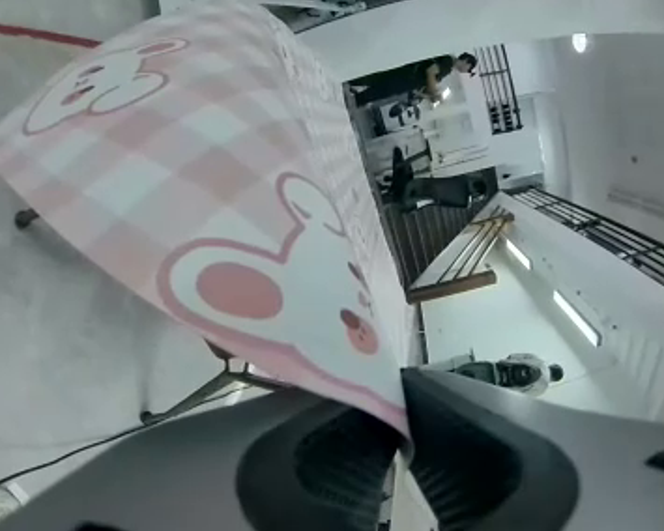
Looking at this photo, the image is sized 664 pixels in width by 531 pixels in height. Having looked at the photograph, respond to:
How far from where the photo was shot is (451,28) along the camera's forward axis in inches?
34.69

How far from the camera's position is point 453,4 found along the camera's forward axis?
2.613ft

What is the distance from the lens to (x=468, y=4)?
0.790 metres

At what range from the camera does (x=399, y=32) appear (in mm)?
898

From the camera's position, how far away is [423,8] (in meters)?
0.816

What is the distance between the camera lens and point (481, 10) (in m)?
0.802

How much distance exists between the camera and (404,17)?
849 mm

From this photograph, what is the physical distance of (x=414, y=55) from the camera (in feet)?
3.202
